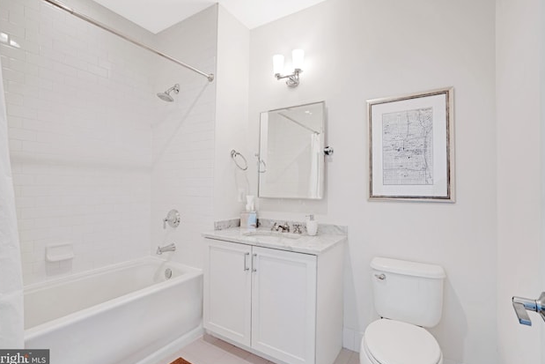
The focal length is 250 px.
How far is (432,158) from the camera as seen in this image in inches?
66.9

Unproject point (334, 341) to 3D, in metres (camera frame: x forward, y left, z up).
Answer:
(1.80, -0.43, -1.12)

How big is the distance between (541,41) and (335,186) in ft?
4.61

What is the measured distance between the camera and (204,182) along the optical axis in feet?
7.43

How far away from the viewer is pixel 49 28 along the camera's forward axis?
1.99 m

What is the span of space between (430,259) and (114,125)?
2.85 meters

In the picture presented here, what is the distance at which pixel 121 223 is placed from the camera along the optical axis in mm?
2455

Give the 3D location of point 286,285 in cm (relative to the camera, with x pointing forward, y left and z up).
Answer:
(166, -9, -67)

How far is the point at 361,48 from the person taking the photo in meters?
1.98

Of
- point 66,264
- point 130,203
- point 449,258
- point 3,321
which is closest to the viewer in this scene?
point 3,321

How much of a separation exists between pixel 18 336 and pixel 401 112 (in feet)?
7.93

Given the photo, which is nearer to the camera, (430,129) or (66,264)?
(430,129)

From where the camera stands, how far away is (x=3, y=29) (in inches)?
69.4

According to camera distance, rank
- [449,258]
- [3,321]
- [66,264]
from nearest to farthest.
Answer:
[3,321] < [449,258] < [66,264]

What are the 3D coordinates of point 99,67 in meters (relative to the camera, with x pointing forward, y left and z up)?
(2.30, 1.57, 1.04)

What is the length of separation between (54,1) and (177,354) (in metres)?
2.36

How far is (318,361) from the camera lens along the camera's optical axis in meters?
1.57

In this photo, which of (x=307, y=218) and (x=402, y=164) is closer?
(x=402, y=164)

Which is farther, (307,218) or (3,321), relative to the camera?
(307,218)

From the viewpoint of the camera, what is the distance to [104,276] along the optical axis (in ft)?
7.32

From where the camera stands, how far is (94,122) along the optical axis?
2.27m

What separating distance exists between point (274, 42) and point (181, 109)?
110 centimetres

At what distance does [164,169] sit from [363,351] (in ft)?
7.44
